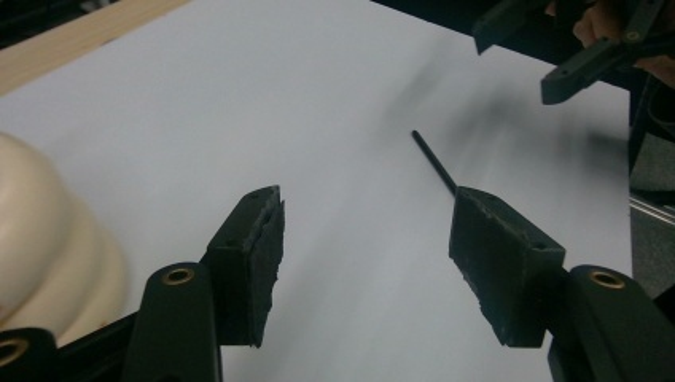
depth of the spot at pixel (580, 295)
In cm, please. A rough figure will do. Roughly 6 centimetres.
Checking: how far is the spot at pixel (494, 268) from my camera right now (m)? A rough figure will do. Roughly 0.08 metres.
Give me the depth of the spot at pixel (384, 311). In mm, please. Roughly 216 millimetres.
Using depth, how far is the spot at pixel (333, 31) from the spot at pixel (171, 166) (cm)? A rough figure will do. Roughly 25 centimetres.
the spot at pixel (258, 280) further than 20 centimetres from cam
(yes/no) No.
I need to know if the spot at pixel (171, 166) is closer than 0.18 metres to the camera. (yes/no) No.
